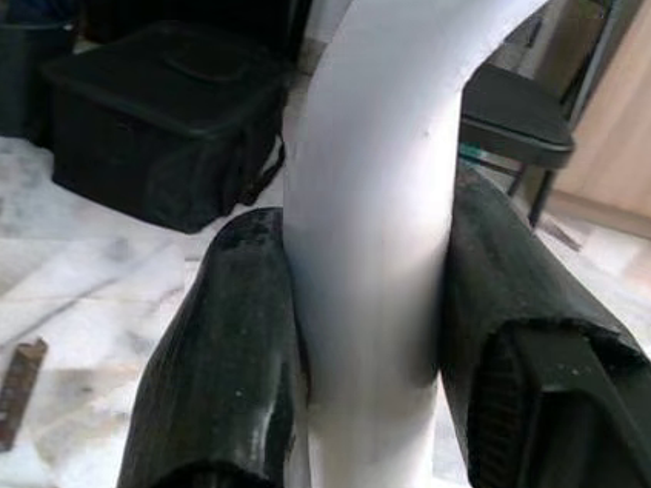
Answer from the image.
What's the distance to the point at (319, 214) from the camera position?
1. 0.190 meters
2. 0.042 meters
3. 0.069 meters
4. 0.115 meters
3.
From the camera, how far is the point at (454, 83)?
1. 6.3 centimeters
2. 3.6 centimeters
1.
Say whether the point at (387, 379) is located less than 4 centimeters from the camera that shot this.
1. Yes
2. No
2.
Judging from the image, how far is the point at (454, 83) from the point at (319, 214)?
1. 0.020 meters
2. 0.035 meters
1.
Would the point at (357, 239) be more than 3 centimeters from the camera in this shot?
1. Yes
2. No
1.
